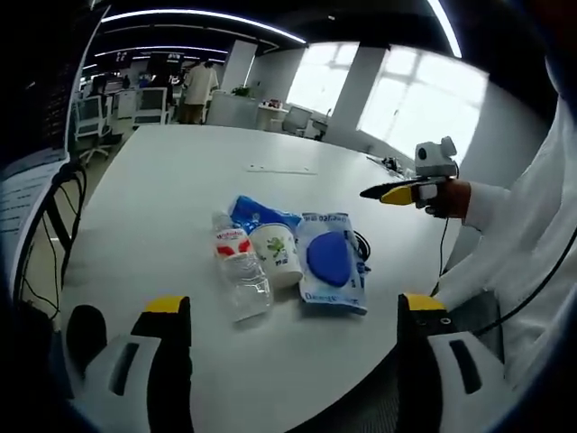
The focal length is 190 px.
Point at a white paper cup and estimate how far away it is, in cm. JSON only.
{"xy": [273, 239], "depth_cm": 26.4}
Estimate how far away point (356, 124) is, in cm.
272.6
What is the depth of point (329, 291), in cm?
27.4
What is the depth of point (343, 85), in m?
2.776
